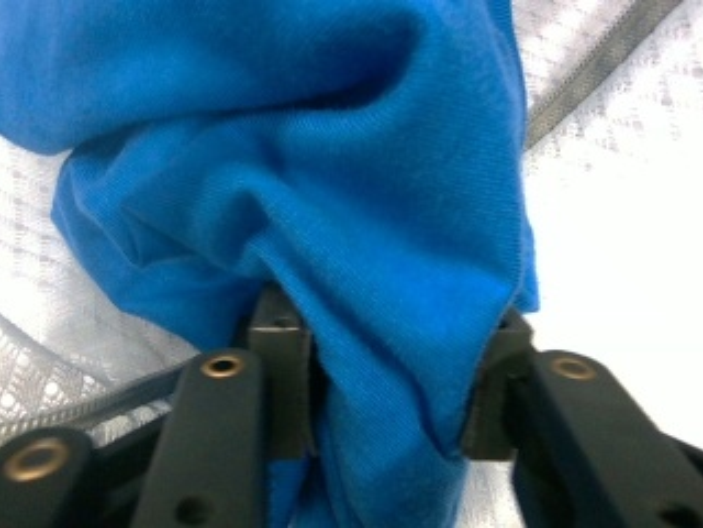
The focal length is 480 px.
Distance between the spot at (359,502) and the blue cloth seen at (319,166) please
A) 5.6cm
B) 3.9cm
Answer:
A
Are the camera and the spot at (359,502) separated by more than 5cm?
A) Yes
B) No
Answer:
A
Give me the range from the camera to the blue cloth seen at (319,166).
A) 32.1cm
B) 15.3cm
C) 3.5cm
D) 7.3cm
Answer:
D
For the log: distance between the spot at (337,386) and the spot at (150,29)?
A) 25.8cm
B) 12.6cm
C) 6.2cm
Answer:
C
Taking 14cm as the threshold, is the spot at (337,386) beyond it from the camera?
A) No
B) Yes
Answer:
A
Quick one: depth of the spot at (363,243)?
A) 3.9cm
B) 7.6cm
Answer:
B
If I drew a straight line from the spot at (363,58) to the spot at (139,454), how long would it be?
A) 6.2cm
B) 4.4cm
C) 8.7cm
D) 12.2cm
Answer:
A
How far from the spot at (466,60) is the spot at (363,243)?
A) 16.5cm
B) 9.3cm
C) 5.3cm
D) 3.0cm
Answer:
D
